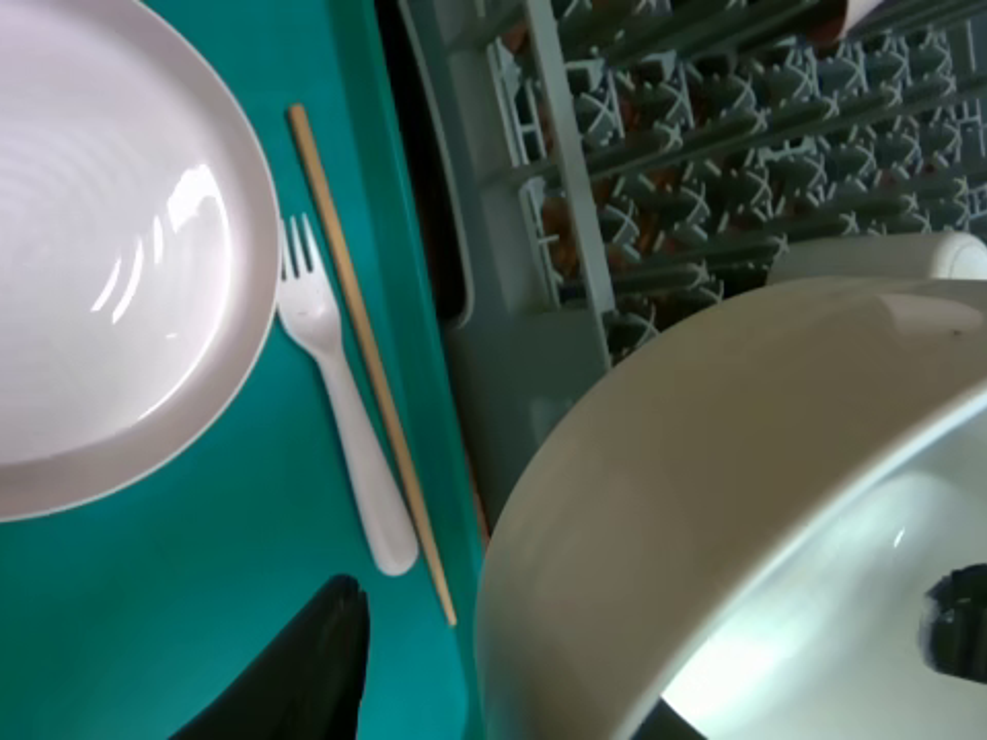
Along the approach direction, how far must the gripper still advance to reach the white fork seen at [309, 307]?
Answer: 18.7 centimetres.
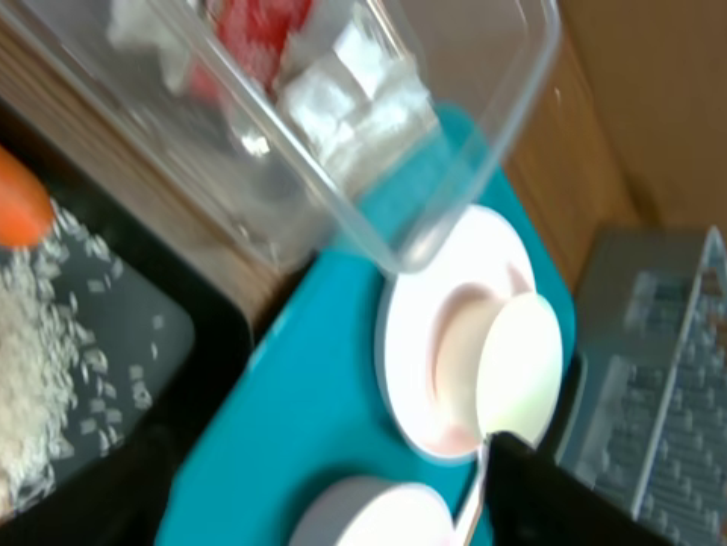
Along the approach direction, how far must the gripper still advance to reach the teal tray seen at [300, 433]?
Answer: 15.2 centimetres.
